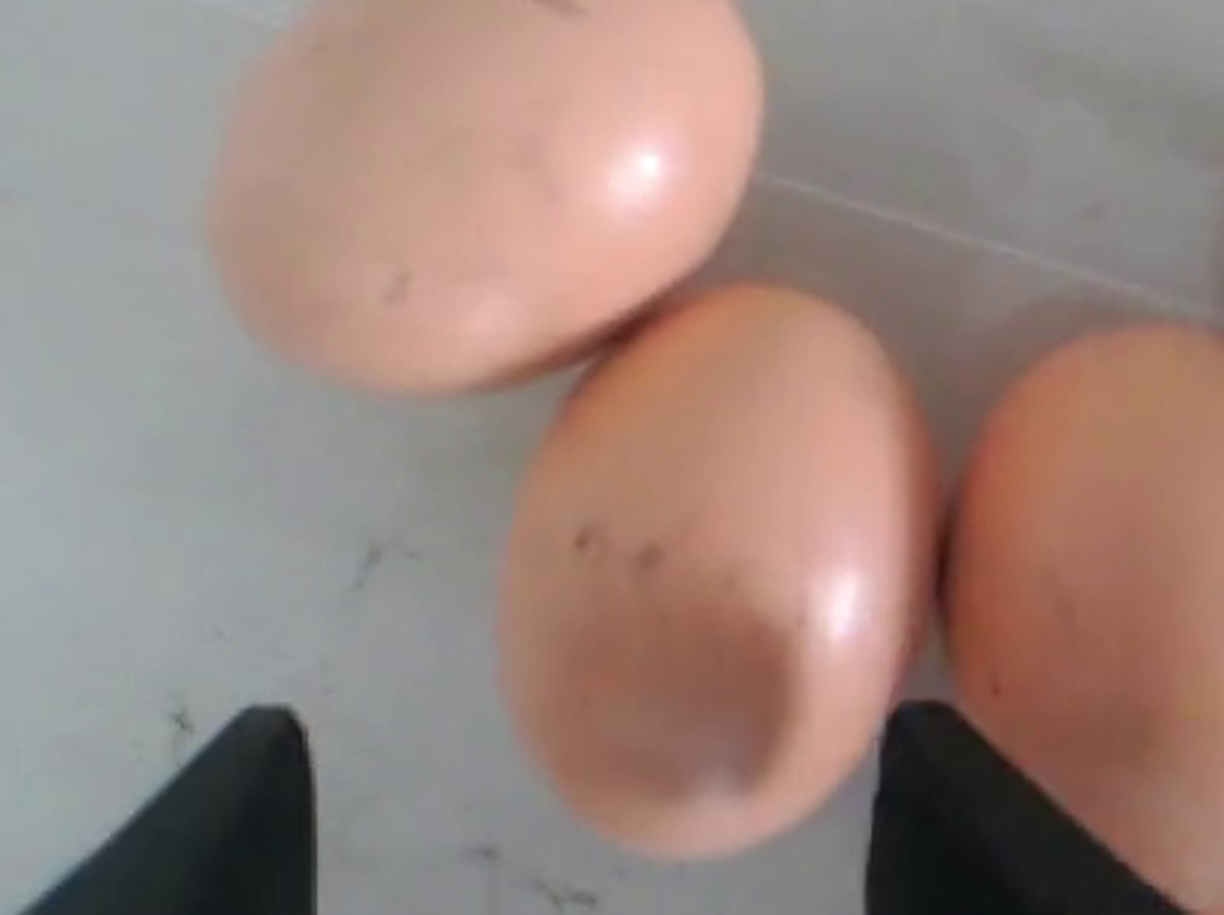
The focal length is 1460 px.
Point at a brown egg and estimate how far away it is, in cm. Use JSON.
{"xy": [721, 549], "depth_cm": 13.4}
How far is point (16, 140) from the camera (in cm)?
18.4
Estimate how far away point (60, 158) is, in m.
0.184
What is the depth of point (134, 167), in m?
0.182
